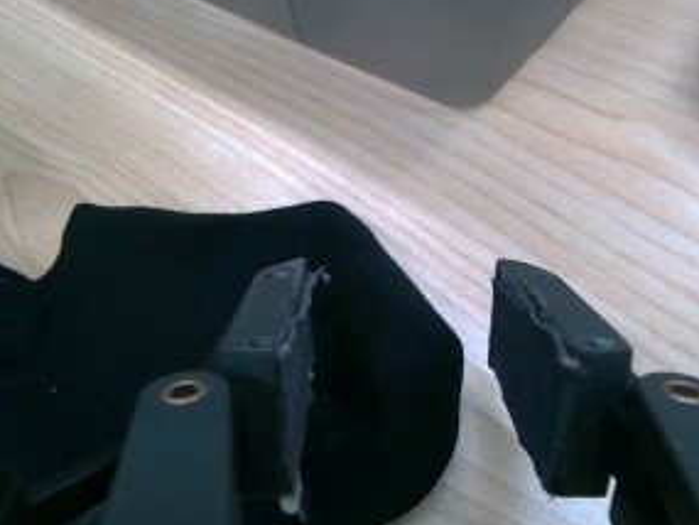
Query: Give me the depth of the bin at <405, 20>. Roughly is fine.
Result: 15 centimeters
Query: For the log: distance between the point at <560, 423> and the bin at <405, 20>? Roughly is fine.
Result: 12 centimeters
Query: Looking at this photo, what's the depth of the point at <594, 40>? Roughly is fine.
Result: 18 centimeters
Query: Please tell me whether the point at <560, 423> or the point at <464, 209> is farther from the camera.
Result: the point at <464, 209>
Query: whats closer to the camera the point at <280, 283> or the point at <683, 40>
Result: the point at <280, 283>
Query: Could you estimate how far the point at <685, 91> is from the camera? Roughly is fine.
Result: 16 centimeters
Query: What's the distance from my viewpoint to the point at <322, 369>? Roughly is fine.
Result: 11 centimeters
Query: Estimate the real-world distance between the point at <280, 283> and the point at <464, 209>. Roughly is fine.
Result: 8 centimeters
